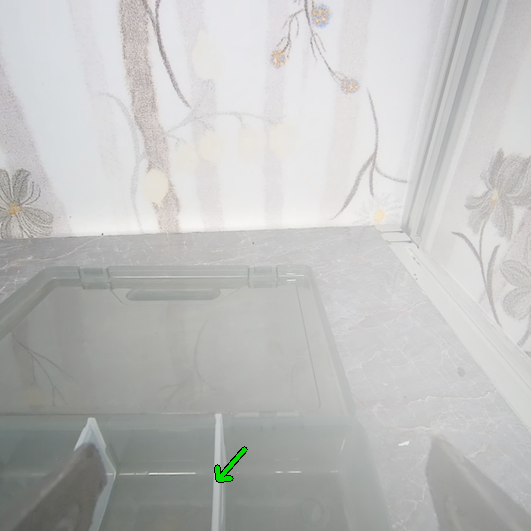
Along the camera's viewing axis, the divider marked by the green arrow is 5.8 in out.
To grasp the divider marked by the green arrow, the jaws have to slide left.
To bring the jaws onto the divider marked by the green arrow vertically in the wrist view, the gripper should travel 2.1 in down.
